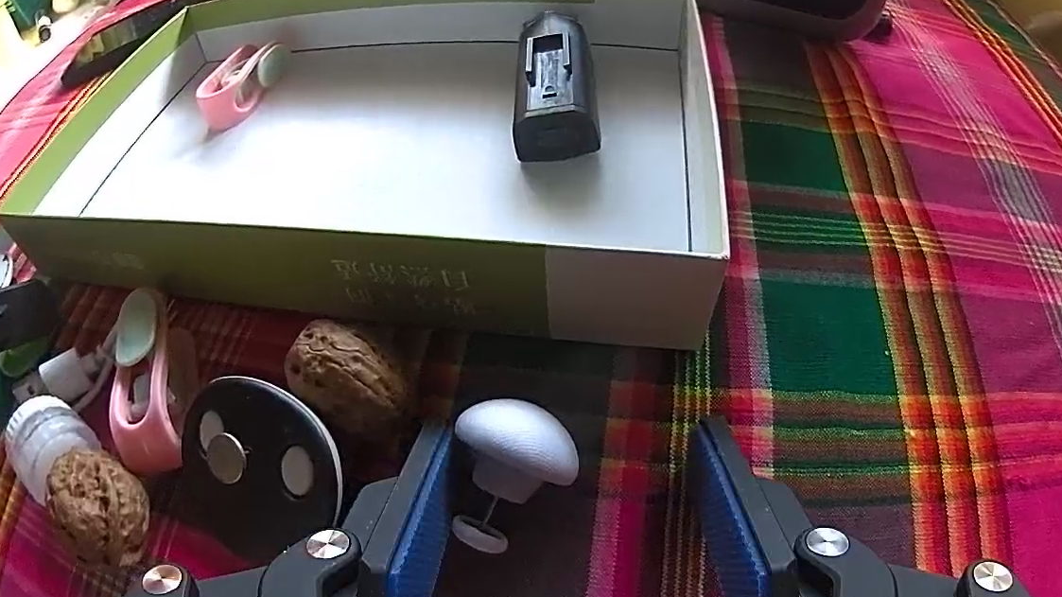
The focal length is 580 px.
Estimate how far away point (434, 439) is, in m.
0.105
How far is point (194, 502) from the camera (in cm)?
11.5
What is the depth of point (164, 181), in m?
0.186
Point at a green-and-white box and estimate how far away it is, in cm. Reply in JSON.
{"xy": [633, 294], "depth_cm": 12.4}
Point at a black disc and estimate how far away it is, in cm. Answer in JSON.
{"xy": [261, 465], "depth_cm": 10.3}
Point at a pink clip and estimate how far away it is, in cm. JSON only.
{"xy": [235, 88], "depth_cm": 19.7}
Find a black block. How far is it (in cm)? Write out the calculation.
Position in the image: (554, 96)
Opposite edges: (515, 91), (593, 82)
Apparent size = √((593 - 515)² + (91 - 82)²) = 79 px
Physical size ≈ 2.5 cm
Distance = focal length × physical size / apparent size = 580 × 2.5 / 79 = 18.4 cm
